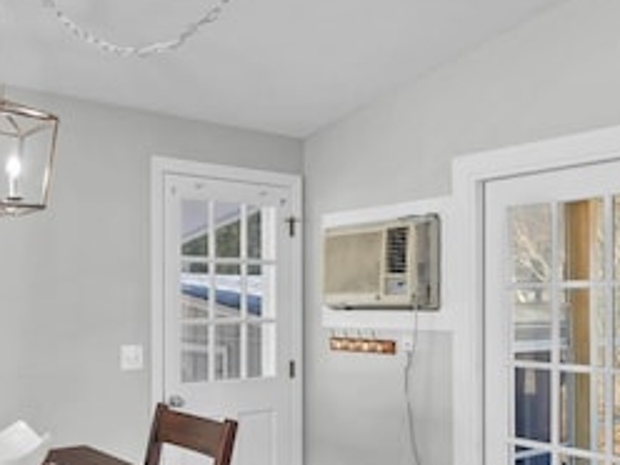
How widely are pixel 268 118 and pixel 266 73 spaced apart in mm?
448

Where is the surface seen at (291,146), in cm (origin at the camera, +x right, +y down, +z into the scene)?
(-11, -43, 394)

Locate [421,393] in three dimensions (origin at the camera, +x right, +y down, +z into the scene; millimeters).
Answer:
(481, 714, 3328)

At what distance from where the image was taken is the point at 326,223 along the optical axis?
151 inches

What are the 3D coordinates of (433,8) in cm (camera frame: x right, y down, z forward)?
(44, -81, 290)

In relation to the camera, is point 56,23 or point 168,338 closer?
point 56,23

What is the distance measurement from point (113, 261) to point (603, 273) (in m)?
1.94

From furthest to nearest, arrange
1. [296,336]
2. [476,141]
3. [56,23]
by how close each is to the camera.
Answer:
[296,336] > [476,141] > [56,23]

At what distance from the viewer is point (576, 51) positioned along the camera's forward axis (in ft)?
9.49

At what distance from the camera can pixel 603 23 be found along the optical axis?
9.29 ft

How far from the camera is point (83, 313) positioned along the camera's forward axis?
10.2 ft

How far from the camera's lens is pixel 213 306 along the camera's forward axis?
355cm

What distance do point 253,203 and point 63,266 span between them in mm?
1054

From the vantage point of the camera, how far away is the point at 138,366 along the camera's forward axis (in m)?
3.27

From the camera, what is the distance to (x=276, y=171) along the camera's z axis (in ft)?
12.6

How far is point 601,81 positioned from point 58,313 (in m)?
2.24

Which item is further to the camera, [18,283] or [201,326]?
[201,326]

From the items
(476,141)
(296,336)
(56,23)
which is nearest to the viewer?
(56,23)

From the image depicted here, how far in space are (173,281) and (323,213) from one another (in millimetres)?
876

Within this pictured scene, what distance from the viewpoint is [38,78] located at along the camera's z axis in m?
2.97

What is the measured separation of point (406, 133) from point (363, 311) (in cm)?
83

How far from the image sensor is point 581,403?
2.87 meters

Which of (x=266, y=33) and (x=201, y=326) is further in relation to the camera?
(x=201, y=326)
